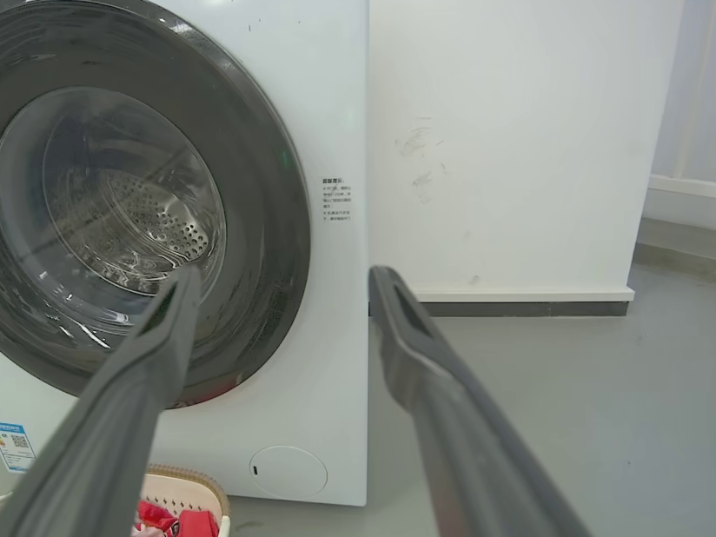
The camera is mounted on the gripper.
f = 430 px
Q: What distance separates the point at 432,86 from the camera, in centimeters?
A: 97.0
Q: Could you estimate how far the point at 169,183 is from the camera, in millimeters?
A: 499
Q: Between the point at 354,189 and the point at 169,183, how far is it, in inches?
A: 9.3
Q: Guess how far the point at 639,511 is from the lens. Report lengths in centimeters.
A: 70.6
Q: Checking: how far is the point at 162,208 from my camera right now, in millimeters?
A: 517
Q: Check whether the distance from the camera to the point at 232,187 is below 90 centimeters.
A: yes
